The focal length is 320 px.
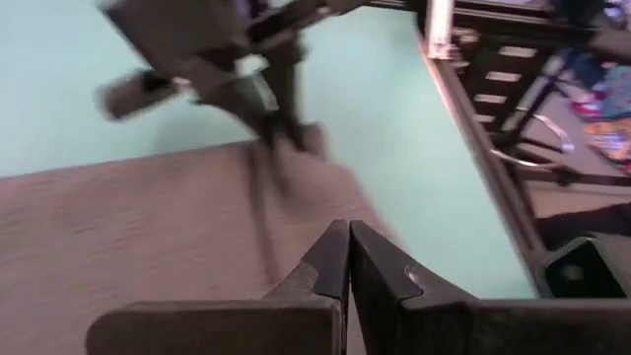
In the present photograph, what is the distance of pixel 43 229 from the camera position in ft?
0.611

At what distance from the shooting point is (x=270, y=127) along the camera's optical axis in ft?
0.756

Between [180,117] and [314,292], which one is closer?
[314,292]

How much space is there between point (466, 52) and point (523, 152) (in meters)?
1.279

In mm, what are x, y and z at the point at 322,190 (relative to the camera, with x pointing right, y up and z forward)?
(3, -7, 226)

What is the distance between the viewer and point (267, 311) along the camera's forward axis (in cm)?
3.5

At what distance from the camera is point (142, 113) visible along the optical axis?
10.48 inches

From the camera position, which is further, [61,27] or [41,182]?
[61,27]

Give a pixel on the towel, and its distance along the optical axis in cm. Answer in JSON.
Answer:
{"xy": [148, 227], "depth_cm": 19.4}

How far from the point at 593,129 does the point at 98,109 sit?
7.505 feet

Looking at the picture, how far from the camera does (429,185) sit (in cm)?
23.8

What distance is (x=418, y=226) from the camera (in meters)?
0.212

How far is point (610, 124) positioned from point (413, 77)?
80.77 inches

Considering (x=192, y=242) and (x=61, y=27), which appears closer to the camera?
(x=192, y=242)

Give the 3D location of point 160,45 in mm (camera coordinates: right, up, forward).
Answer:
(-73, 62, 146)

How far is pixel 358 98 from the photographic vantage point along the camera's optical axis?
31.2 centimetres

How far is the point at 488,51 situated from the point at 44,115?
1.840ft

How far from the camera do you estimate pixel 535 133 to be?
1649 millimetres
